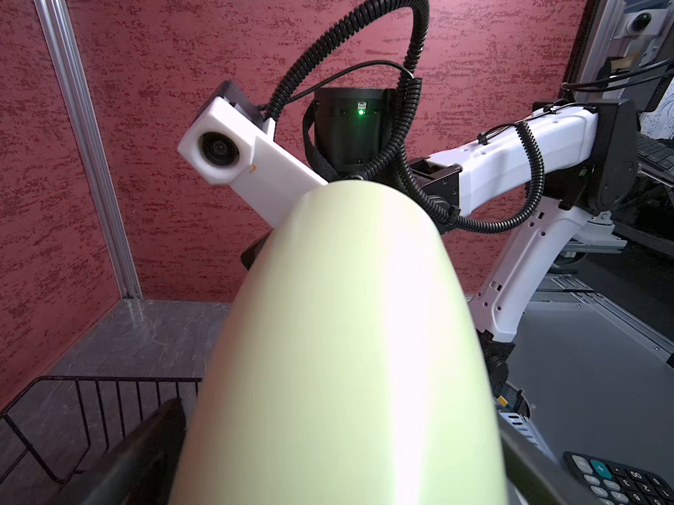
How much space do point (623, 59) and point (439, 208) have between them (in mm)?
644

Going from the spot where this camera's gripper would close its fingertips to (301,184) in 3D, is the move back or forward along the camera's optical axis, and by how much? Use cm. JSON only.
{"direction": "forward", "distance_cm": 8.0}

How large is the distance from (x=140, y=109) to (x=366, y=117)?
0.603m

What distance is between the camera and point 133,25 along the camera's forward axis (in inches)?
20.62

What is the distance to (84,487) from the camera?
59mm

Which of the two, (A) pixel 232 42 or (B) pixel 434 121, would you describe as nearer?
(A) pixel 232 42

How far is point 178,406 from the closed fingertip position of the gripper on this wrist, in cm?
4.8

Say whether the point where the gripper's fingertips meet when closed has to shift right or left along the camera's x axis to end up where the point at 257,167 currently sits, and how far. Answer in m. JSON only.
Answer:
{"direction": "left", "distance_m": 0.041}

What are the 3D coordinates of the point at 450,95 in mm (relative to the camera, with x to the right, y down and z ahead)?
(238, -310, 608)

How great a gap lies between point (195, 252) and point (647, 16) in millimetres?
1018

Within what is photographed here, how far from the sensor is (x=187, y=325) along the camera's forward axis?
623 mm

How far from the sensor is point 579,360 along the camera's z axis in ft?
2.019

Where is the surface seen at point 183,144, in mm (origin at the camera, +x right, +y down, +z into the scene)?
(-79, -52, 142)

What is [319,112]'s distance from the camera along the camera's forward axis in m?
0.223

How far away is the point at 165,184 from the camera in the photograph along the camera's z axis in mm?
647

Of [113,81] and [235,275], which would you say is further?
[235,275]

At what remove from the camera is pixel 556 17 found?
0.566m

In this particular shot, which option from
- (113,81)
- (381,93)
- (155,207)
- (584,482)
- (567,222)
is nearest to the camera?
(381,93)

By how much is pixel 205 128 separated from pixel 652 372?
87.7 cm

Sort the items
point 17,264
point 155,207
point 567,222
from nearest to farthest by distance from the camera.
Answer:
1. point 567,222
2. point 17,264
3. point 155,207

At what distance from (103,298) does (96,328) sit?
97 millimetres

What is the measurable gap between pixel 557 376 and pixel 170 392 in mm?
719

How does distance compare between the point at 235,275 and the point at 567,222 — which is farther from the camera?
the point at 235,275

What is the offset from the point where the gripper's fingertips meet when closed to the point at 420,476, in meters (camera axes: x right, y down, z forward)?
(0.020, -0.012, -0.043)

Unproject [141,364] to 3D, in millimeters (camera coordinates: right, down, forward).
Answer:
(-373, 201, 523)

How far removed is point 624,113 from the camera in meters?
0.306

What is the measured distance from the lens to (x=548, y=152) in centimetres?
31.3
